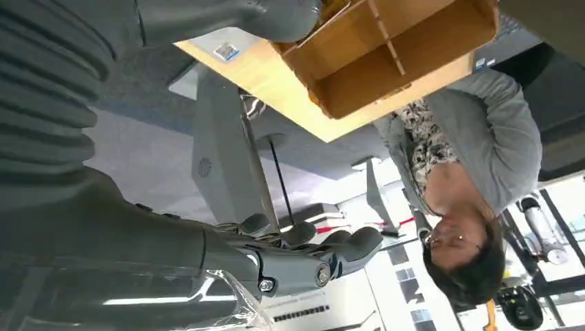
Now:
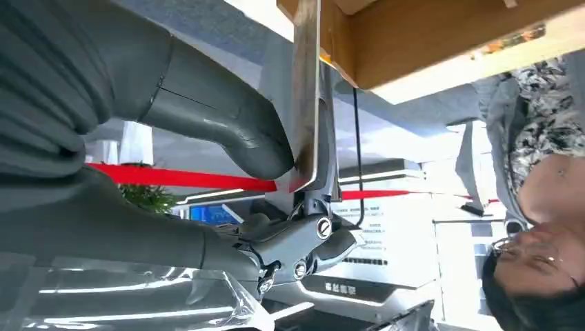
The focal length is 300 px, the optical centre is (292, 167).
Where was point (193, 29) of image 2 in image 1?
[115, 106]
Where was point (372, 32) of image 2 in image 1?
[344, 90]
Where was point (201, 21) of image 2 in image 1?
[124, 97]
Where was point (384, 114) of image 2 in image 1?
[300, 164]
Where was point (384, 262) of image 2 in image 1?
[326, 307]
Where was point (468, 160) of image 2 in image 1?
[375, 192]
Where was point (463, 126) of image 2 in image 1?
[365, 164]
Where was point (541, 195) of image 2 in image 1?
[438, 194]
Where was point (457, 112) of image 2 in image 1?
[358, 153]
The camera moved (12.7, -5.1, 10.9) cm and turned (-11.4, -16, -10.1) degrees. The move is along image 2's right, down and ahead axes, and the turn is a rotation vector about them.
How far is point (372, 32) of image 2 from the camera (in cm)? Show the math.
Match in image 1: (344, 90)
Lens distortion: small
Without the rotation = (344, 90) rotated by (11.4, 16, 10.1) degrees = (467, 31)
Parallax in x = 467 - 372 = 95 px
Pixels from centre = 467 - 292 = 175 px
Depth = (focal length · move right - pixels from centre · move ahead) / parallax = (300 · 12.7 - 175 · 10.9) / 95 = (3810 - 1907.5) / 95 = 1902.5 / 95 = 20.0 cm
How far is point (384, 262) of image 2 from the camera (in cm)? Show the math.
Match in image 1: (326, 307)
Lens distortion: small
Without the rotation = (326, 307) rotated by (11.4, 16, 10.1) degrees = (389, 257)
Parallax in x = 389 - 384 = 5 px, too small to triangulate
Depth by eye ≈ 547.7 cm
